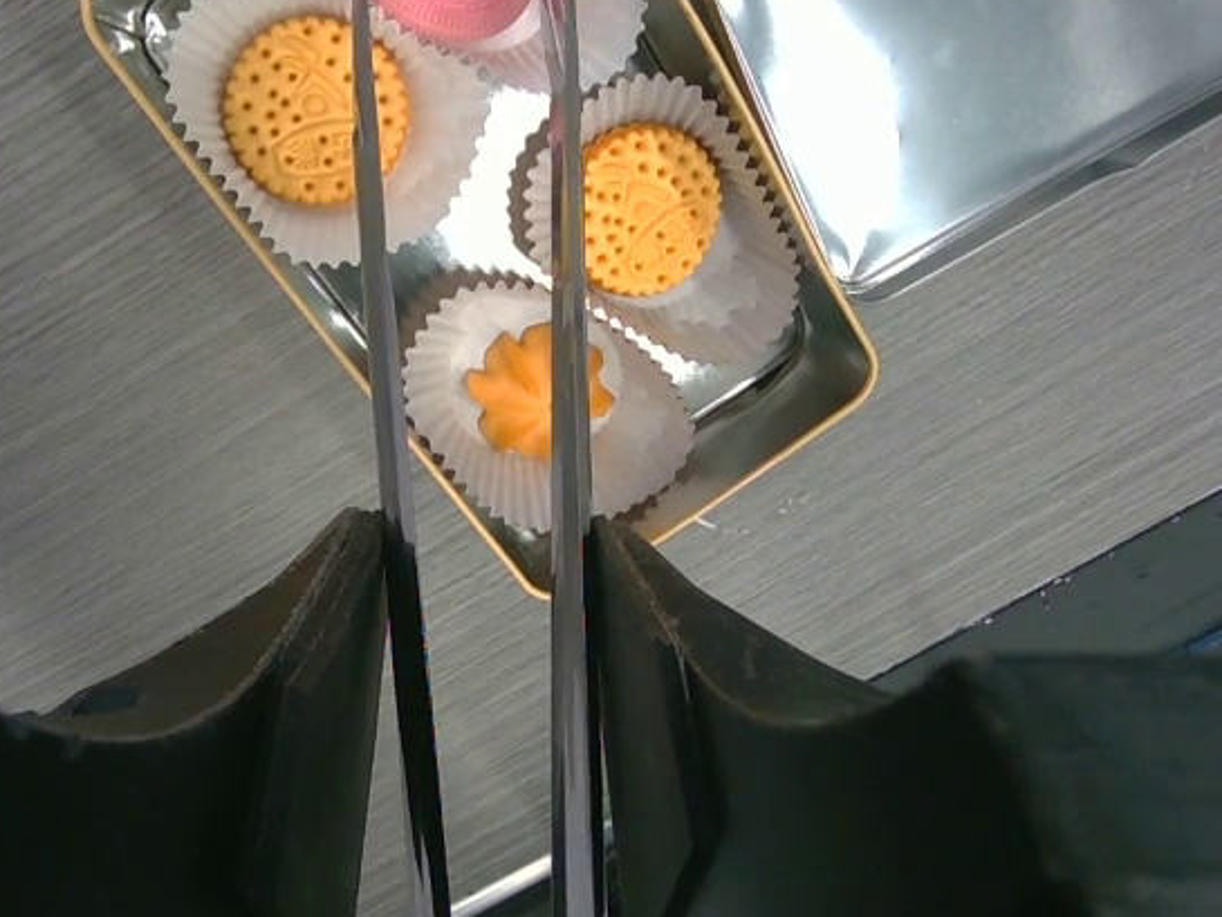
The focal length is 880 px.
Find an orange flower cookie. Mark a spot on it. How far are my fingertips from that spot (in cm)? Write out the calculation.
Where the fingertips would meet: pixel (486, 530), depth ≈ 14.9 cm
Orange flower cookie: pixel (651, 180), depth ≈ 24.0 cm
Ahead = object depth − fingertip depth = 24.0 − 14.9 = 9.1 cm
Right of the fingertips ≈ 4.3 cm
Down from the fingertips ≈ -8.4 cm
Straight-line distance = √(ahead² + right² + down²) = √(9.1² + 4.3² + (-8.4)²) = 13.1 cm
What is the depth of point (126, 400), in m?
0.26
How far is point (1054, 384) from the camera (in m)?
0.30
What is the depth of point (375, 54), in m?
0.23
